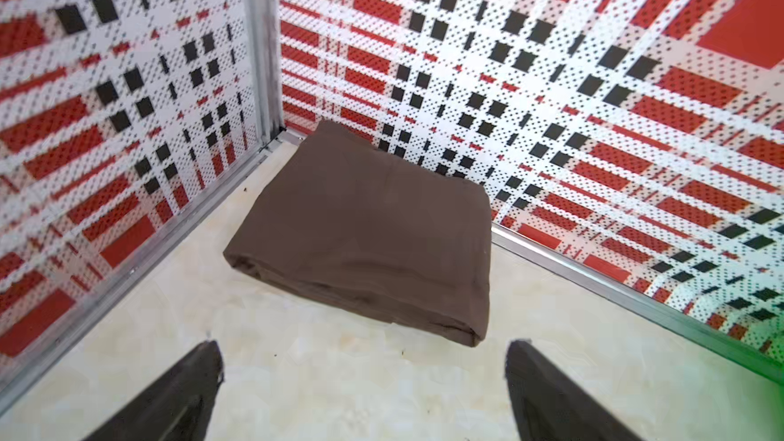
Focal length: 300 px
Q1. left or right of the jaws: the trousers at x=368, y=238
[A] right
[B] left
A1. [A]

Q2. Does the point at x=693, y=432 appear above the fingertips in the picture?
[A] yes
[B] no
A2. [B]

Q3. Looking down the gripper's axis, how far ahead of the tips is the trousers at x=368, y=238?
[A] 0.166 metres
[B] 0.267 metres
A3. [B]

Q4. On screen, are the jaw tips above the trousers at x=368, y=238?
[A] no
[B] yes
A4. [A]

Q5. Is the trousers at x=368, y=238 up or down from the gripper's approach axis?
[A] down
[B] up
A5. [A]

